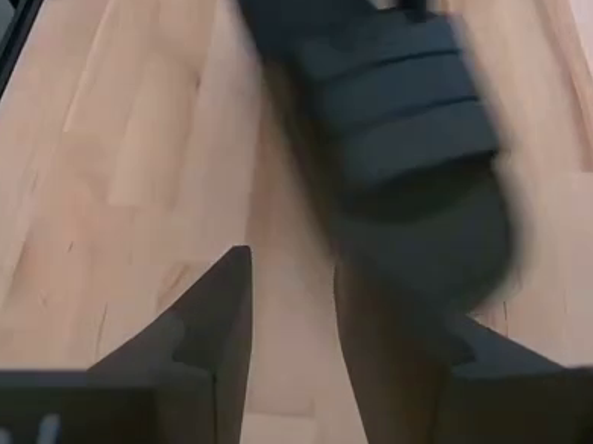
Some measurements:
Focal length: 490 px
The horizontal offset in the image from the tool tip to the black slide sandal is 0.049 m right.
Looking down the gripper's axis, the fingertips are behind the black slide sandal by 0.099 m.
